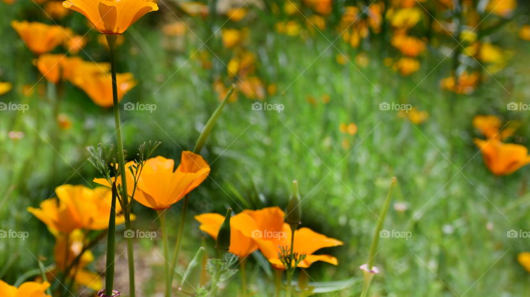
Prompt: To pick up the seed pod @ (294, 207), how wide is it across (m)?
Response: That'd be about 0.008 meters.

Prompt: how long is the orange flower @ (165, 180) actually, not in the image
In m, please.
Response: I make the orange flower @ (165, 180) about 0.062 meters.

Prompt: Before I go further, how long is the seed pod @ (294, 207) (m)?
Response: It measures roughly 0.028 meters.

